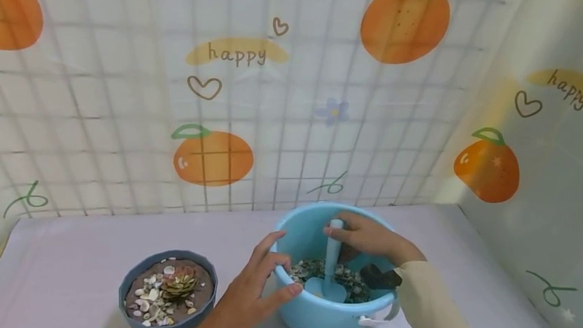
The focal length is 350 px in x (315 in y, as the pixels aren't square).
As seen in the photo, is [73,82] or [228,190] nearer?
[73,82]

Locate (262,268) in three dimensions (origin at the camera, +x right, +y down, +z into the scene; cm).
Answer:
(-4.0, 16.0, 49.5)

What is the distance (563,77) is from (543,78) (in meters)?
0.036

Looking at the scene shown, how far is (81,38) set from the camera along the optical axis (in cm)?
51.8

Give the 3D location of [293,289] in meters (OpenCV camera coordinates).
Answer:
(0.003, 0.181, 0.467)

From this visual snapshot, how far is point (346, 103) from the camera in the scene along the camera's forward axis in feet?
2.155

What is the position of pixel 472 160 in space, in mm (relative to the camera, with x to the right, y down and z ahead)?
(412, -10, 788)

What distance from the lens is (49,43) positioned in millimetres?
515

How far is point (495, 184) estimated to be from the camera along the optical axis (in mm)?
752

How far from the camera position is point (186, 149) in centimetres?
68.2

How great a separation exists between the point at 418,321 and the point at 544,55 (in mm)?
530

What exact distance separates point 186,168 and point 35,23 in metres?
0.354

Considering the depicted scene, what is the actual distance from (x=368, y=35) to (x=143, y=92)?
0.388 metres

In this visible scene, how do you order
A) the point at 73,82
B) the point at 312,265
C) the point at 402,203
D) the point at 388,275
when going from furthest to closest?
the point at 402,203 > the point at 312,265 > the point at 73,82 > the point at 388,275

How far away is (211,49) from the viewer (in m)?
0.549

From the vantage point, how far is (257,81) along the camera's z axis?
1.974 ft

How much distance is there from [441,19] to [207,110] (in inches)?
16.96

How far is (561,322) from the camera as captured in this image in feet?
2.066

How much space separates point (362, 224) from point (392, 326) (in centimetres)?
22.1

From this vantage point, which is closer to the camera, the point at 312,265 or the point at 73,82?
the point at 73,82

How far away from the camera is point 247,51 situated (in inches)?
21.95

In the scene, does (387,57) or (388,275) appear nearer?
(388,275)

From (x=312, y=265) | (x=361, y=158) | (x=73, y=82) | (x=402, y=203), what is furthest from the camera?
(x=402, y=203)
